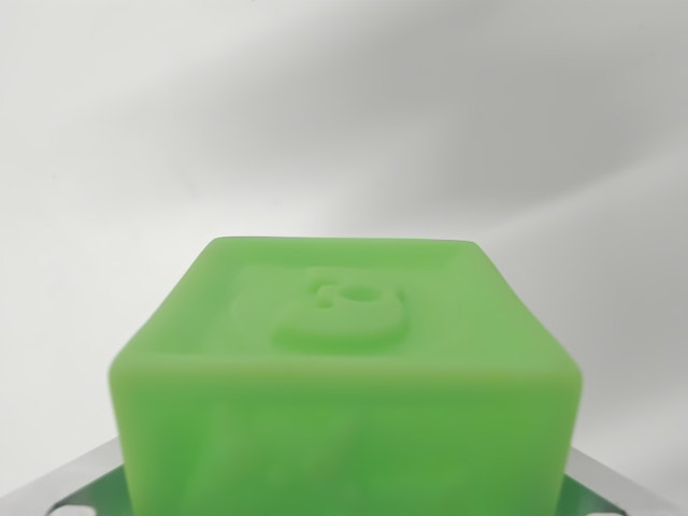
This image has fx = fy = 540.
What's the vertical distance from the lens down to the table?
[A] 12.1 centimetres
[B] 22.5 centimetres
B
